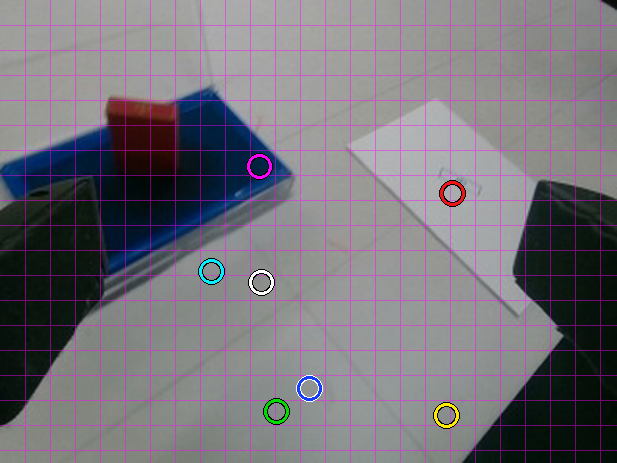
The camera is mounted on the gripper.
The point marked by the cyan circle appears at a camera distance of two hundred seventeen millimetres.
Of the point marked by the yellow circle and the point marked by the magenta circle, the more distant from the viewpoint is the point marked by the magenta circle.
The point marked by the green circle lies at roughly one hundred eighty-eight millimetres from the camera.
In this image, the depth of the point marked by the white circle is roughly two hundred twenty-one millimetres.
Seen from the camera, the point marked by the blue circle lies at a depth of one hundred ninety-seven millimetres.
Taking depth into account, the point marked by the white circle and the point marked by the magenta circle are sixty-nine millimetres apart.
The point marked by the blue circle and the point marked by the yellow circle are sixty-nine millimetres apart.
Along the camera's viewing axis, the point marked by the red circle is two hundred eighty-eight millimetres out.
